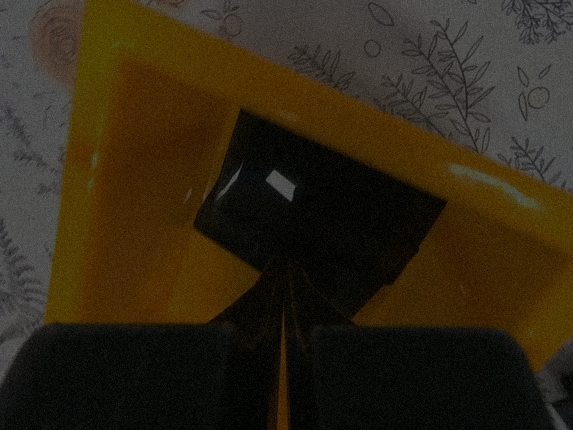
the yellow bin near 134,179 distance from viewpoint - 0.10 m
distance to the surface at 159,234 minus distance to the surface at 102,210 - 0.05 m
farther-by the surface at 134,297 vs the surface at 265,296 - 0.04 m
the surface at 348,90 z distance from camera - 0.14 m
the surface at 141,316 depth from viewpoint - 0.16 m
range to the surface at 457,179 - 0.07 m
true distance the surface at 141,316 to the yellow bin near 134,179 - 0.08 m
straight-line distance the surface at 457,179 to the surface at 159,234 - 0.11 m
